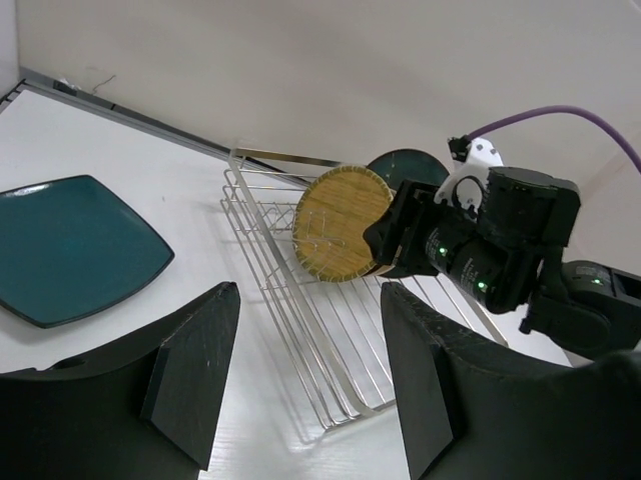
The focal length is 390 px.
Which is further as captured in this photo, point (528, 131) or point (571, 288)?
point (528, 131)

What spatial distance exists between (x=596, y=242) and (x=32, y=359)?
1.059 meters

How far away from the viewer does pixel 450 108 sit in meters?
0.748

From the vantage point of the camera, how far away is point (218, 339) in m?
0.120

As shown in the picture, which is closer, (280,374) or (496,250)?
(496,250)

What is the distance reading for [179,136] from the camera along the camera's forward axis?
70.0 cm

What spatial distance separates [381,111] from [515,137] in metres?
0.308

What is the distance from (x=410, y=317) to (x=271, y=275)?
0.486 meters

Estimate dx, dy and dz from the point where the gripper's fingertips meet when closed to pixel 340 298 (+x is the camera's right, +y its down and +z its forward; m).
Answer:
(0.032, 0.067, 0.469)

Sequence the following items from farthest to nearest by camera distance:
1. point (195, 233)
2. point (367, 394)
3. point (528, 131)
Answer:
1. point (528, 131)
2. point (195, 233)
3. point (367, 394)

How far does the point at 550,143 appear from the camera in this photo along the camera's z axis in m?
0.839

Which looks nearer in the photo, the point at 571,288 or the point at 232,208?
the point at 571,288

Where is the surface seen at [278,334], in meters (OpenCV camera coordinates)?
(-0.058, 0.116, 0.511)

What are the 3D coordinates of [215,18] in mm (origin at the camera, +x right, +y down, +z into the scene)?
(-164, -347, 592)

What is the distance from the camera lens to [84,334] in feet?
1.286

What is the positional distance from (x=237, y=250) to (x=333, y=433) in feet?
0.921

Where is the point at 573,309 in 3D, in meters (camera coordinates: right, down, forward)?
(0.190, 0.049, 0.295)

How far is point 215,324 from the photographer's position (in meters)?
0.116

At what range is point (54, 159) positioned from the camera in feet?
1.714

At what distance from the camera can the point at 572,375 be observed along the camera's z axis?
0.040 m

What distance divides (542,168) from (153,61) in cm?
82.7

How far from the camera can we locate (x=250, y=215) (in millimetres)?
642

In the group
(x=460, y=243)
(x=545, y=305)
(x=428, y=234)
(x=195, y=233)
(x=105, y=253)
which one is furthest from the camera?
(x=195, y=233)

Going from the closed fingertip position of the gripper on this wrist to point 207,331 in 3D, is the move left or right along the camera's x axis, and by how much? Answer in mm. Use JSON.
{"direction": "left", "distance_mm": 26}

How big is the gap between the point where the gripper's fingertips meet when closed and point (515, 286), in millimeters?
238

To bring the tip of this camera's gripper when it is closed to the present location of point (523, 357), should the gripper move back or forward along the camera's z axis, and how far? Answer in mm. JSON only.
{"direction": "back", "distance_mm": 72}

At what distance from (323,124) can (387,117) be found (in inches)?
4.85
